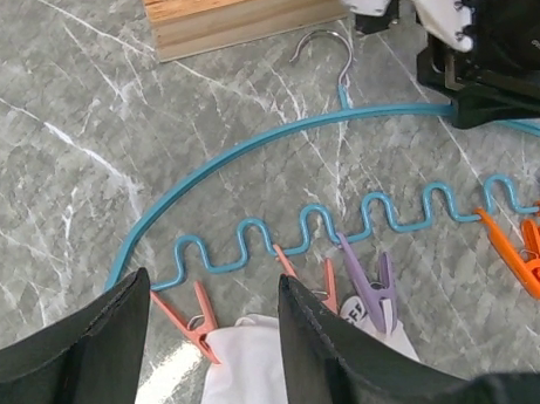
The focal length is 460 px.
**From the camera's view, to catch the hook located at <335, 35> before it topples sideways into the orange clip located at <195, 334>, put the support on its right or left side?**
left

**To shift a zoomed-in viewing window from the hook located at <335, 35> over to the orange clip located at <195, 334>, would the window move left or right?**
left

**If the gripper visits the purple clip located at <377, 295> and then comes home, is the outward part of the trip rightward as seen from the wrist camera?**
yes

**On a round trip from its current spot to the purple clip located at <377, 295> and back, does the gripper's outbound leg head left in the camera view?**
no

